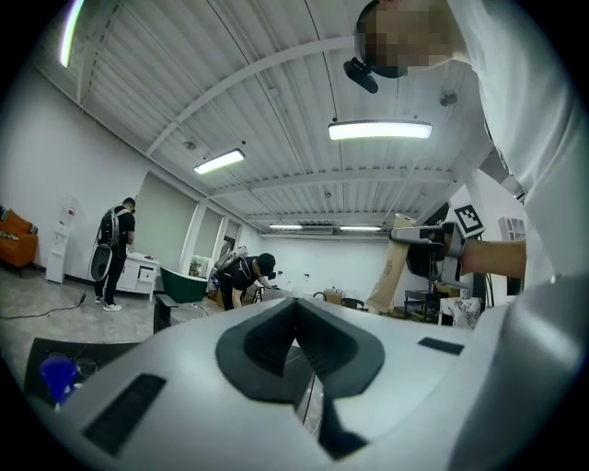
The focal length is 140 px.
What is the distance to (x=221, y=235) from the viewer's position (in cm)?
405.8

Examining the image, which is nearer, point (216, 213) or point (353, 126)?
point (353, 126)

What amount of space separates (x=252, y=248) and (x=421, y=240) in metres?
5.415

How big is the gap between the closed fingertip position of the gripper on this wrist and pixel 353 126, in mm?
1694

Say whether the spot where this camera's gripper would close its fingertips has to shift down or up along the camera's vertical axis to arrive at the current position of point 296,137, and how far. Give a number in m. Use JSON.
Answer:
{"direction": "up", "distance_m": 1.424}

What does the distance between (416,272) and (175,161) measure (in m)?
3.867

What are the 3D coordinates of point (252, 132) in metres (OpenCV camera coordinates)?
(-0.604, -1.463, 1.724)

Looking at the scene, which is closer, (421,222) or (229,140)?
(229,140)

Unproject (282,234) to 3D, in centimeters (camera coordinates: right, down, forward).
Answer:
(-45.1, 4.3, 518.1)

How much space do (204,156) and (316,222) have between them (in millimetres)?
3627

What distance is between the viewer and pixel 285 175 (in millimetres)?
2608

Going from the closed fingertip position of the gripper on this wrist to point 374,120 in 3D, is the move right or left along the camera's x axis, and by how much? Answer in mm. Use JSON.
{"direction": "right", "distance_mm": 813}

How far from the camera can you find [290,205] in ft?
12.416

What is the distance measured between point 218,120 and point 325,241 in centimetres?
447.1

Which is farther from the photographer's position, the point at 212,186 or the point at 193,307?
the point at 212,186

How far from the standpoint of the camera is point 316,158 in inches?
82.71

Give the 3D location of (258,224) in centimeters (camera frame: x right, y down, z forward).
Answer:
(-133.7, -30.1, 506.5)

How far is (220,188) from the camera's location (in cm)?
328.4

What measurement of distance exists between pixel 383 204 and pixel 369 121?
8.007 ft

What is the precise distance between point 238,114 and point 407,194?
3.414 m

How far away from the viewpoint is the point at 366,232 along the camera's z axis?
4515 mm

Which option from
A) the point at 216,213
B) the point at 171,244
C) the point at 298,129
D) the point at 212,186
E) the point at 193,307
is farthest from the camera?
the point at 216,213

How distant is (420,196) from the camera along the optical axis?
2384 mm

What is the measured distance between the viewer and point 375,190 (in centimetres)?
261.0

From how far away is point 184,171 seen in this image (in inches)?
102.15

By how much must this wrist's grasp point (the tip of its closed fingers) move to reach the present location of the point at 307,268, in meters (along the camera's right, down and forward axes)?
(0.479, 1.196, 4.698)

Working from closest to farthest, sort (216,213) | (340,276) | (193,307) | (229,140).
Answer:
(229,140), (193,307), (216,213), (340,276)
